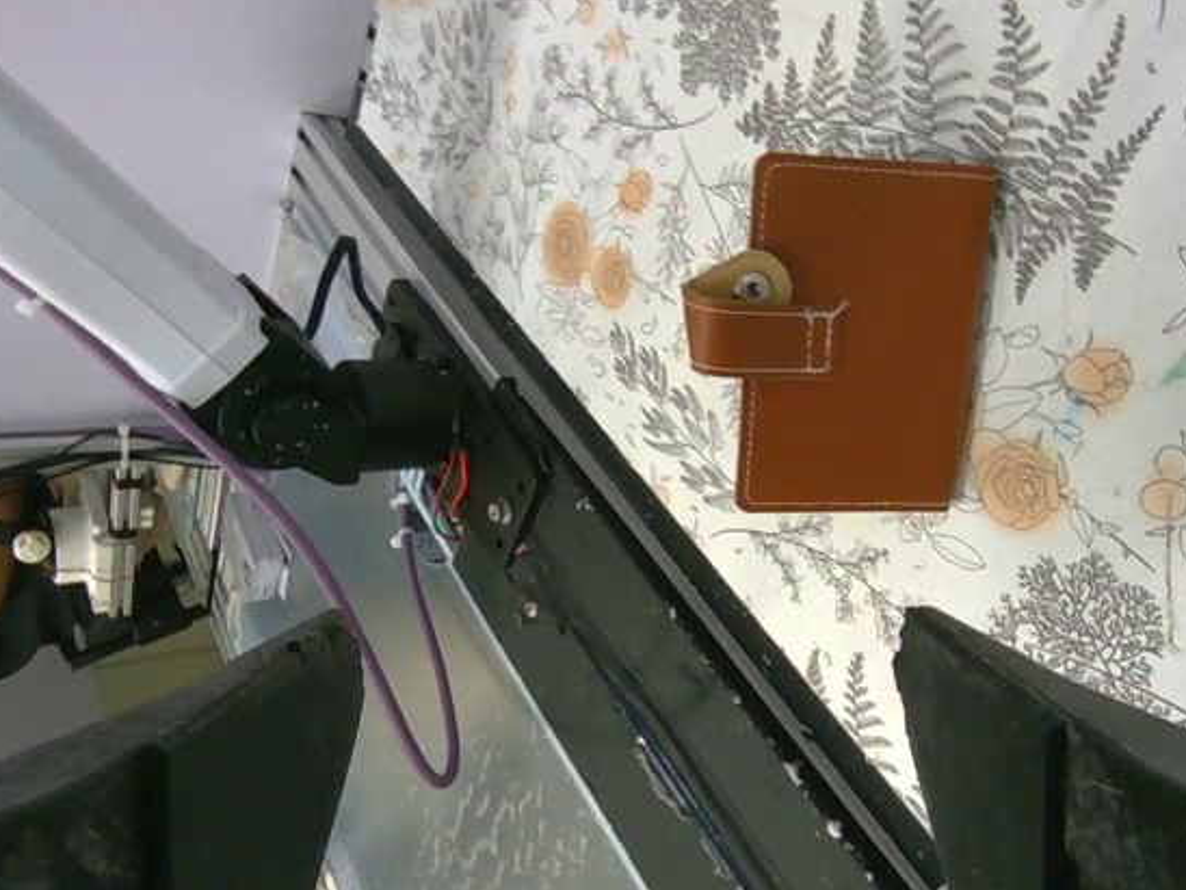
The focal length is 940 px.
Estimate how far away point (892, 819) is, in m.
0.338
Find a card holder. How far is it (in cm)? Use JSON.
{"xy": [832, 317], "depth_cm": 26.8}
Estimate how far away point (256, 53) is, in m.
0.648
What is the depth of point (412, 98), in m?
0.560
